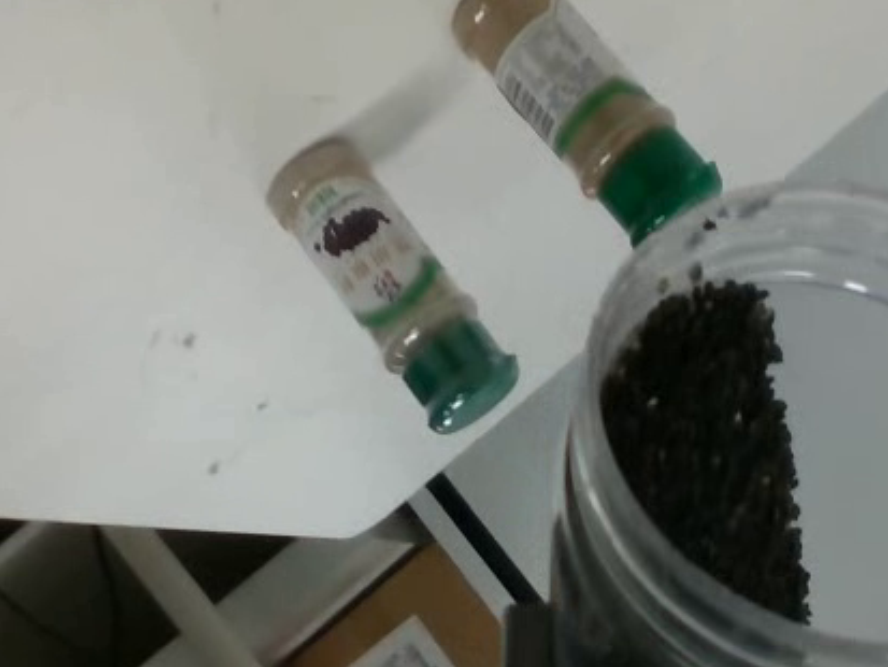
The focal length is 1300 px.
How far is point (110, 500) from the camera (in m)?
0.573
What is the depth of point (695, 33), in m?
0.569
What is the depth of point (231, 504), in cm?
67.7
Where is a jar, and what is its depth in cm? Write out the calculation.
Pixel: (325, 196)
Opposite edges: (297, 155), (486, 410)
Apparent span = sqrt((486 - 297)**2 + (410 - 155)**2) = 317 px
Physical span ~ 10.7 cm
Depth = focal length * physical span / apparent span = 1300 * 10.7 / 317 = 43.9 cm
